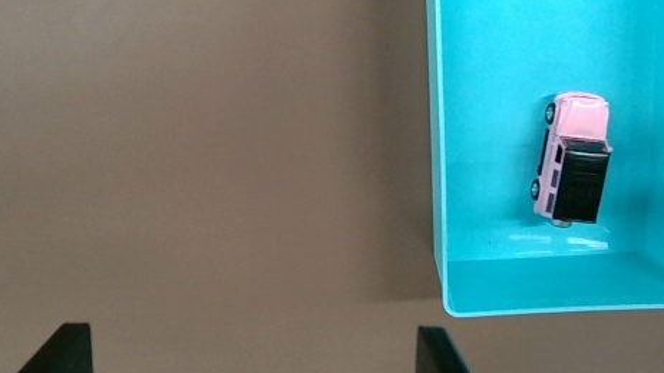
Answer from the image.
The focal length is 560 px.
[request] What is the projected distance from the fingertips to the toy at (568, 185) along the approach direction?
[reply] 0.354 metres
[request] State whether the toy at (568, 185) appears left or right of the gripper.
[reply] right
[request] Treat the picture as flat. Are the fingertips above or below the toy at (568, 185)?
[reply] below
